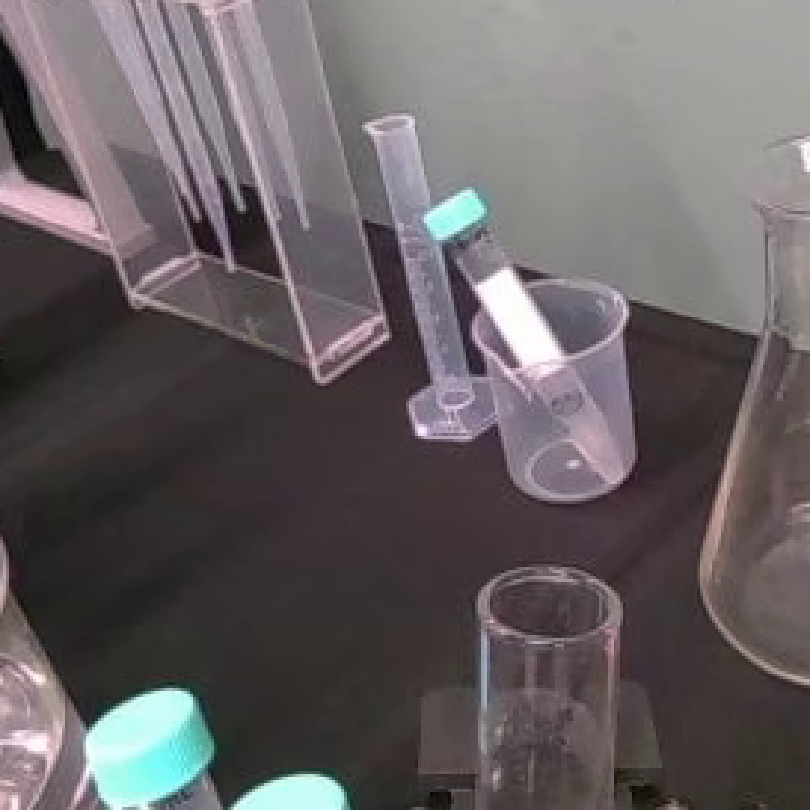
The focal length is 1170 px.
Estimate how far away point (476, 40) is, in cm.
95.5
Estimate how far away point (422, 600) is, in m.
0.413
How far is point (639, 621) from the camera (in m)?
0.386
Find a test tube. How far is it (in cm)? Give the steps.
Pixel: (550, 618)
Edges: (479, 763), (612, 765)
Span in pixels = √((612 - 479)² + (765 - 763)²) = 133 px
Actual span ≈ 1.7 cm
Distance = focal length · actual span / span in pixels = 1170 · 1.7 / 133 = 15.0 cm
